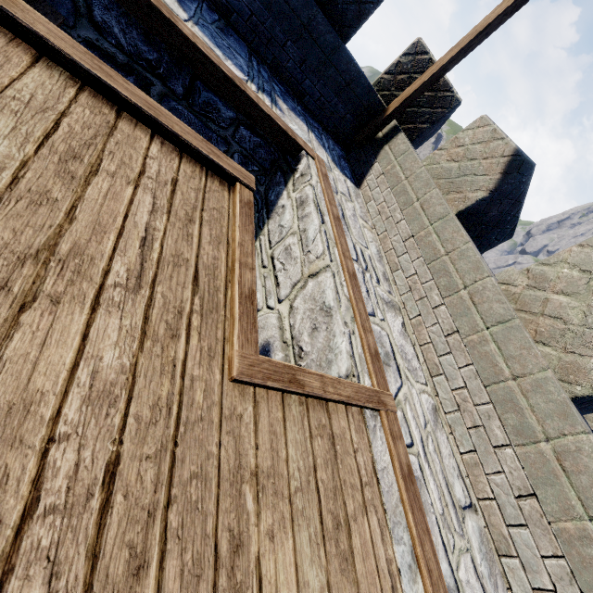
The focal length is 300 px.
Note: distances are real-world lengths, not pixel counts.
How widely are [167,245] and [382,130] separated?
497 centimetres

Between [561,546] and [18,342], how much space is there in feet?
11.6

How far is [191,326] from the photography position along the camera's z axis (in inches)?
54.4

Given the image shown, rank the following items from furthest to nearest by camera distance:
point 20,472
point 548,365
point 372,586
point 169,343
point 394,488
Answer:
point 548,365 → point 394,488 → point 372,586 → point 169,343 → point 20,472

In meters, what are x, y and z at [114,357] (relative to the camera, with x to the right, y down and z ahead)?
(-0.66, 0.22, 1.08)

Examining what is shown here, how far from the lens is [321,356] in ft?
8.24

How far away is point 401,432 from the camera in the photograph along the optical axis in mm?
2223

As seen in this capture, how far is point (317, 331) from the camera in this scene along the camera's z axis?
8.70ft

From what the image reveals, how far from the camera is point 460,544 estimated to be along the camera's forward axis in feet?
7.03

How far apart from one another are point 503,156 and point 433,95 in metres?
2.27

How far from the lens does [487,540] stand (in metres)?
2.47

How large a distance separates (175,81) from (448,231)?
374cm

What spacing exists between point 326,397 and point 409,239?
3058mm

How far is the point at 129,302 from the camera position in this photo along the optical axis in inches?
47.8

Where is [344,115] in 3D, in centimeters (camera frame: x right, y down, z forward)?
(86, -328, 537)

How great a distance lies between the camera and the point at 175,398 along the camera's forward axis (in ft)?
3.82

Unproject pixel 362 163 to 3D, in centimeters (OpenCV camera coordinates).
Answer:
(121, -243, 541)

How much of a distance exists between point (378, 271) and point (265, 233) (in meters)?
1.57

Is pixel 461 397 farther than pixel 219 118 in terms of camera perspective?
No

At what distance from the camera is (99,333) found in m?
1.08

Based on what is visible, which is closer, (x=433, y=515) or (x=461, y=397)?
(x=433, y=515)

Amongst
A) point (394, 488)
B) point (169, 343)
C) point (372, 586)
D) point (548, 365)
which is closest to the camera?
point (169, 343)

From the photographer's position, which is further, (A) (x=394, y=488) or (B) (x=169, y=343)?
(A) (x=394, y=488)
